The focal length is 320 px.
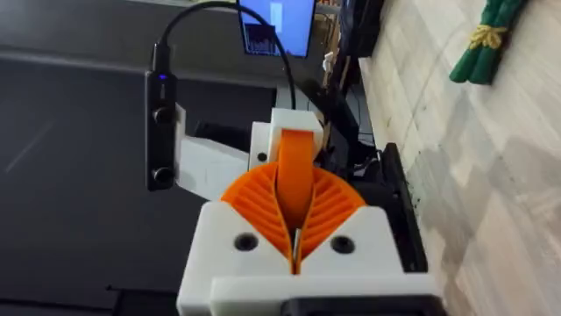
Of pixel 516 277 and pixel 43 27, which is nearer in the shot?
pixel 516 277

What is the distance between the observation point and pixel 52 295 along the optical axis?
2006 mm

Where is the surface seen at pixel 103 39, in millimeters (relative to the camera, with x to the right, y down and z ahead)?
(-1872, -1184, 3325)

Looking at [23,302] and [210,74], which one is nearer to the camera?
[23,302]

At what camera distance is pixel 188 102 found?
344.6 centimetres

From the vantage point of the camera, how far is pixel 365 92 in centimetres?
67.2

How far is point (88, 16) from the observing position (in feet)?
10.460

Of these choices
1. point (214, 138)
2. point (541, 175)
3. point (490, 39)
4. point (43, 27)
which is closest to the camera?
point (541, 175)

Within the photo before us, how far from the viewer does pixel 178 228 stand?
2399mm

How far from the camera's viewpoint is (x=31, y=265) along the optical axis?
2119 mm

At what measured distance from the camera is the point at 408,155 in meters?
0.428

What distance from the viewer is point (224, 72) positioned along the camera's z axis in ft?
11.899

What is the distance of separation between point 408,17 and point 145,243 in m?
2.315

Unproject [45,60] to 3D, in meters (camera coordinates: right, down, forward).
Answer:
(-2.600, -1.011, 3.483)

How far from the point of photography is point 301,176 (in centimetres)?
14.5

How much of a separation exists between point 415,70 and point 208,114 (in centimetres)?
308.4

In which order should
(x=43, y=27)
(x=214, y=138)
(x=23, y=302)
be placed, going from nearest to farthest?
(x=214, y=138)
(x=23, y=302)
(x=43, y=27)

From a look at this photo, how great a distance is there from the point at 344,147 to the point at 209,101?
9.683ft

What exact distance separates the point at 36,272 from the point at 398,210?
2.539 m

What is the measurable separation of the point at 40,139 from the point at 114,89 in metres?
0.843

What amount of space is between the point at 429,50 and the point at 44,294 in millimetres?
2539

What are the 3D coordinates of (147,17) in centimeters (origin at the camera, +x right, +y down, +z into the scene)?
(-135.3, -134.7, 317.4)

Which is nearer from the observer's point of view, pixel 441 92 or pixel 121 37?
pixel 441 92
